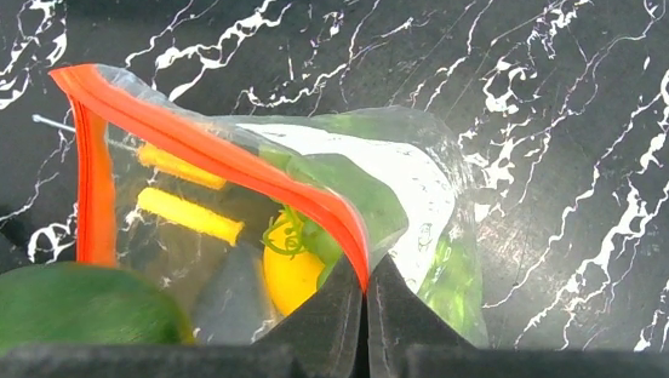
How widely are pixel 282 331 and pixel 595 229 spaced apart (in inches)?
13.66

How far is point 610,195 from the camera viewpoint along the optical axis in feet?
1.222

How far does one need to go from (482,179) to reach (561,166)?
5.9 cm

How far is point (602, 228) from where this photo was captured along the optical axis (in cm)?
37.1

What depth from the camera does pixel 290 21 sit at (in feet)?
1.338

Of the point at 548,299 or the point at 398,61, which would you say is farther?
the point at 398,61

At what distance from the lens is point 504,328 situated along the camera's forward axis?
1.222 feet

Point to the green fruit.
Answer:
[15,328]

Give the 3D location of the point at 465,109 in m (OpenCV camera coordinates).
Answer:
(0.099, -0.059, 0.388)

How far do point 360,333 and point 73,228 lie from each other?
1.245 feet

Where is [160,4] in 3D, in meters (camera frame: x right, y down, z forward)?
(-0.135, -0.145, 0.420)

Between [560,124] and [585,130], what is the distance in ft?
0.063

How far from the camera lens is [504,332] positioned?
372 mm

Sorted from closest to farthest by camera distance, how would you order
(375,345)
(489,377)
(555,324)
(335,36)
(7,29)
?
(489,377)
(375,345)
(555,324)
(335,36)
(7,29)

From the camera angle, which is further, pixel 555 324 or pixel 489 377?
pixel 555 324

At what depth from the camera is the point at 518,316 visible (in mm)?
372

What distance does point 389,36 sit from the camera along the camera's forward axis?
15.70 inches

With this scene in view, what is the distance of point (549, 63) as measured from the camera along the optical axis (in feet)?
1.262
